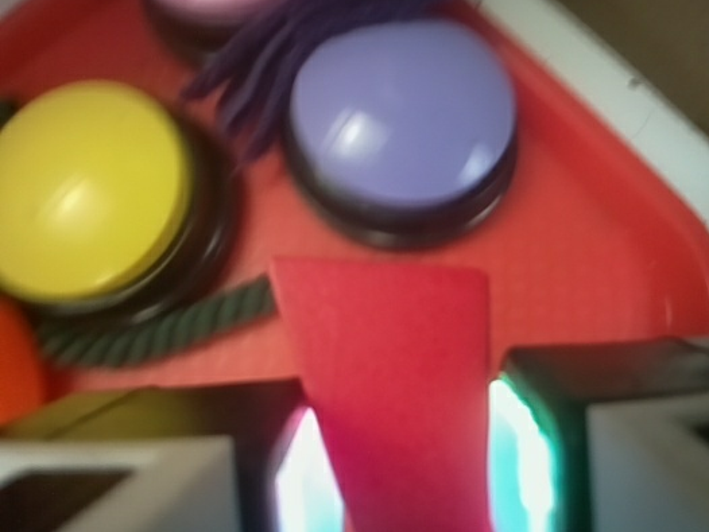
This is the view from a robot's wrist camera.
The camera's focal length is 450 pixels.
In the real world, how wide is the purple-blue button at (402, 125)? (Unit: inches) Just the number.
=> 2.9
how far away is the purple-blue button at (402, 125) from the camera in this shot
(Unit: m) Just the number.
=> 0.134
